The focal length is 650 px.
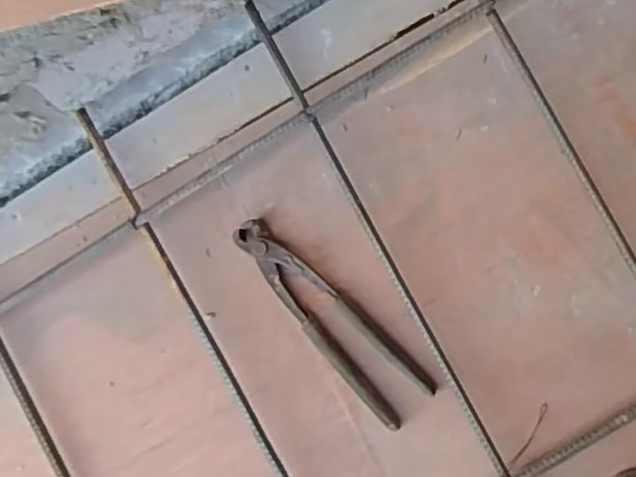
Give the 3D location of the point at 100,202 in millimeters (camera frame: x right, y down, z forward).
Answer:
(-189, -37, 650)

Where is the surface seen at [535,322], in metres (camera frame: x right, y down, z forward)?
(0.190, 0.073, 0.547)

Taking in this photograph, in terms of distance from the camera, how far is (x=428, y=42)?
1.759ft

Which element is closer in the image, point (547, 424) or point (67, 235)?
point (547, 424)

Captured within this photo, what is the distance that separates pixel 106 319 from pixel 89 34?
27.8 centimetres

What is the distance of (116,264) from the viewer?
2.086ft

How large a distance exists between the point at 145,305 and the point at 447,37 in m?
0.365

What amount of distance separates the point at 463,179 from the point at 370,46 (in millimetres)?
145

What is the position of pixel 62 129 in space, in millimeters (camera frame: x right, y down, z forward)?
(-225, -104, 654)

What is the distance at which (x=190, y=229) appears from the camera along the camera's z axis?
24.76 inches

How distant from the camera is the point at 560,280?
540 mm

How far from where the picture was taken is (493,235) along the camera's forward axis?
554mm

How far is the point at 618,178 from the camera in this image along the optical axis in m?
0.516

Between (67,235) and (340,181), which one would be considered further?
(67,235)

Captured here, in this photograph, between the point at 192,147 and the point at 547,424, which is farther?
the point at 192,147

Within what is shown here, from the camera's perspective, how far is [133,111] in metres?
0.643

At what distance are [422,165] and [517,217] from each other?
0.097 meters

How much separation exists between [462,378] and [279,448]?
17.3cm

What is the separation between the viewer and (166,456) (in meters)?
0.638

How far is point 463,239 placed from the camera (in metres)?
0.561

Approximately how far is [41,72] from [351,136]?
0.237 meters
